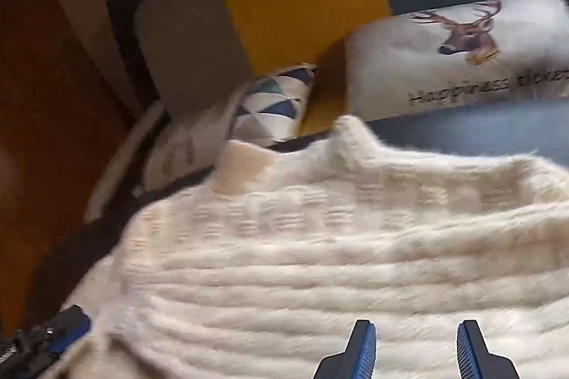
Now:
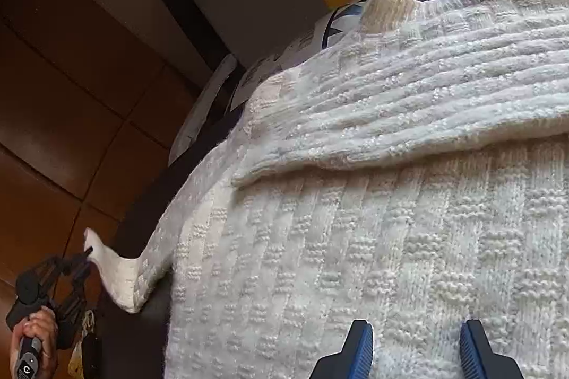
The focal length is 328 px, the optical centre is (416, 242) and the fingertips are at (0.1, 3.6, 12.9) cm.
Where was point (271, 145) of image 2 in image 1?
[131, 313]
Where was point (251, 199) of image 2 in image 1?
[119, 365]
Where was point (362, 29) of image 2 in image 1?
[214, 186]
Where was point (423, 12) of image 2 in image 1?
[273, 175]
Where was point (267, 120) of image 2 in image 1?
[129, 275]
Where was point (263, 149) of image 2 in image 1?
[124, 311]
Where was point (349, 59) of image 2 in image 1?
[198, 223]
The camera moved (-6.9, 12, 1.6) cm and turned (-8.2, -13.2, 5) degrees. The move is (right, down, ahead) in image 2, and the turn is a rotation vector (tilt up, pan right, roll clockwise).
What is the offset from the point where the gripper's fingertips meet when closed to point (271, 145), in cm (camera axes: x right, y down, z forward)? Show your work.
In image 1: (131, 313)
Lens distortion: too large to triangulate
Depth by eye ≈ 23.7 cm
Right of the camera ≈ -11.7 cm
Down from the camera ≈ -7.8 cm
From the fingertips = (right, down, depth) - fingertips = (-11.7, -7.8, 23.7) - (0.1, 3.6, 12.9) = (-11.8, -11.4, 10.8) cm
Would closing now pinch that exact spot? no
